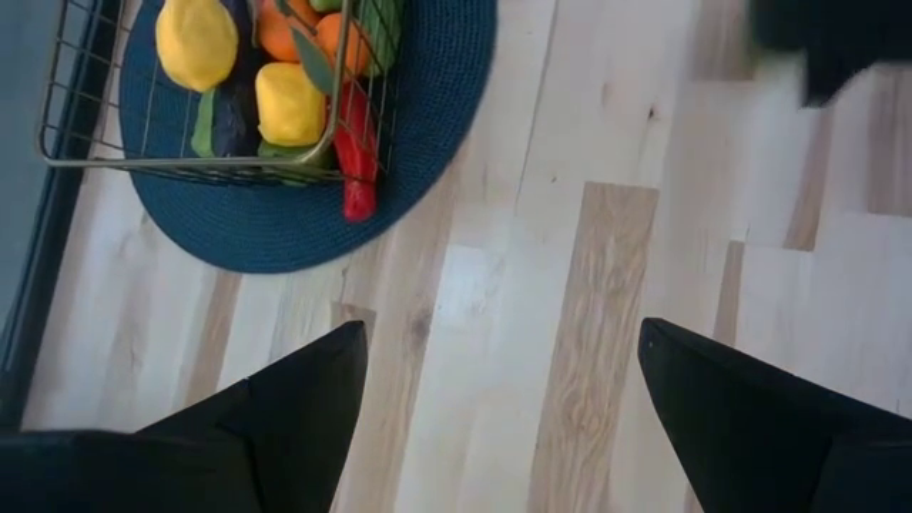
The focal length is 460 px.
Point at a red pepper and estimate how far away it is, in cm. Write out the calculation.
Location: (356, 134)
Opposite edges: (337, 153), (375, 151)
Size in pixels = sqrt((375 - 337)^2 + (153 - 151)^2) = 38 px
Real size: about 2.7 cm
Distance = focal length * real size / size in pixels = 460 * 2.7 / 38 = 32.7 cm
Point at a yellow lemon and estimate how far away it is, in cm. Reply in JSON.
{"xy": [194, 26], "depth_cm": 30.4}
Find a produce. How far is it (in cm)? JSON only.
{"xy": [274, 23], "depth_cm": 30.8}
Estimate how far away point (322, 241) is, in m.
0.37
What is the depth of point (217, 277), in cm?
39.8
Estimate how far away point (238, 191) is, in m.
0.40
